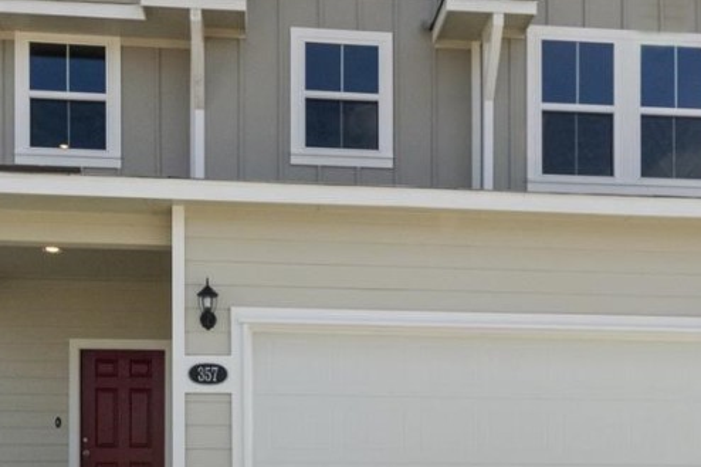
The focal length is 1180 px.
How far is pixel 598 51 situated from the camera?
11.8 metres

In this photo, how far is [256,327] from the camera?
31.0ft

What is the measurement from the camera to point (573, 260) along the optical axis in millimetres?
9882

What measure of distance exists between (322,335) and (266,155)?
261cm

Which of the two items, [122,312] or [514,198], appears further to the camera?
[122,312]

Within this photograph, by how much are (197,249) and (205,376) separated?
39.5 inches

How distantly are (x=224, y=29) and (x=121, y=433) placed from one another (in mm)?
4583

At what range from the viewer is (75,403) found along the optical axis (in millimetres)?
12679

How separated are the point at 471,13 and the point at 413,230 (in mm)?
2625

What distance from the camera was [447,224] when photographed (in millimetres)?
9710

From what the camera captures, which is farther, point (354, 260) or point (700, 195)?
point (700, 195)

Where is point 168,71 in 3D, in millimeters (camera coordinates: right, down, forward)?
(-1861, -1653, 11966)

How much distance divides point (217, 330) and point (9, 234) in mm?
1861

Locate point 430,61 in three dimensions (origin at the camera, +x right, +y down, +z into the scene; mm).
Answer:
(802, -1729, 11874)

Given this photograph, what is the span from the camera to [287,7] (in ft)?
38.4

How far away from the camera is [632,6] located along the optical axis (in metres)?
11.8

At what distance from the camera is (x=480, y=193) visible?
946 cm

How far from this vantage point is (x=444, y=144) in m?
11.8

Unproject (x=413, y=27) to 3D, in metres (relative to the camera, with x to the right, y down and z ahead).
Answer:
(0.63, -2.07, 11.87)

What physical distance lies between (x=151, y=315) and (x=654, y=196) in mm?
5675

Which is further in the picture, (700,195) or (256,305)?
(700,195)
